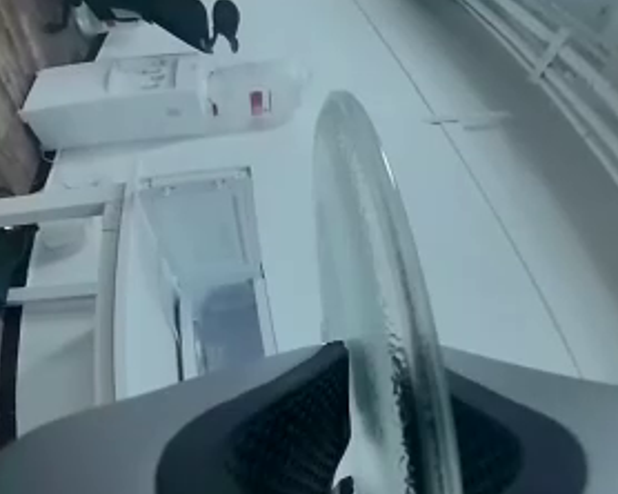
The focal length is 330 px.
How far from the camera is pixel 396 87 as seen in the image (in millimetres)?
1977

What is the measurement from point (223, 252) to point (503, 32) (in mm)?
2336

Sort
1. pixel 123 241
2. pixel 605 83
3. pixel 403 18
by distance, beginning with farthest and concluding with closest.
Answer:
1. pixel 403 18
2. pixel 605 83
3. pixel 123 241

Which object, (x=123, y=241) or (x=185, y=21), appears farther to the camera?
(x=185, y=21)

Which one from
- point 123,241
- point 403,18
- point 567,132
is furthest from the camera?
point 403,18

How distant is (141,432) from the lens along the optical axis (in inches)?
2.76

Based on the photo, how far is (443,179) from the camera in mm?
1620

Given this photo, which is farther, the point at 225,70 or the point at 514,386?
the point at 225,70

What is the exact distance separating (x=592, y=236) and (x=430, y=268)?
1075mm

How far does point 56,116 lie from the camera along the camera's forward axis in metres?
1.297

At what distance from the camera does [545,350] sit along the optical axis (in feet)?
4.006

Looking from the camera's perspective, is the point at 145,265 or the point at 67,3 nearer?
the point at 145,265

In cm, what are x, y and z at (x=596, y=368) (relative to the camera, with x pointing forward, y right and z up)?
(117.5, 124.2, -60.0)

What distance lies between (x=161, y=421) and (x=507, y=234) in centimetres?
173.5

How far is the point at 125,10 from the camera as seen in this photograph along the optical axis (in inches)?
53.11

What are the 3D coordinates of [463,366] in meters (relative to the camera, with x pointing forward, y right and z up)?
(0.087, 0.042, -0.034)

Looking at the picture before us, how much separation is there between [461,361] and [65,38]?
2.451 m

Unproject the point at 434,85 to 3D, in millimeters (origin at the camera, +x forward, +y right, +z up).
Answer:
(2029, 862, 1103)

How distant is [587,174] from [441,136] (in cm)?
108.4

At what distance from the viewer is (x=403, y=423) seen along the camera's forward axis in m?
0.081

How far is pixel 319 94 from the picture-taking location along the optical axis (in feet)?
6.134

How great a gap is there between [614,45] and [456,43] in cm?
130.7

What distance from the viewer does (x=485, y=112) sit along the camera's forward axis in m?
1.941
